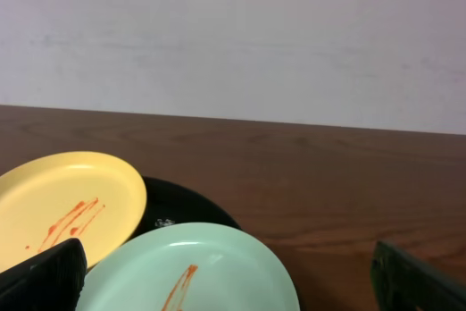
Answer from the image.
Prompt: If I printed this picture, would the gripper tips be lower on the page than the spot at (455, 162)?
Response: yes

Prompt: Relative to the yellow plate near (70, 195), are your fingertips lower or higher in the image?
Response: lower

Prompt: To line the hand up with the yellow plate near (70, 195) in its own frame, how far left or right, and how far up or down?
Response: 0.188 m to the left; 0.114 m down

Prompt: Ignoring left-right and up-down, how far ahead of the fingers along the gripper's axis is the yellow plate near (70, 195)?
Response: 0.228 m

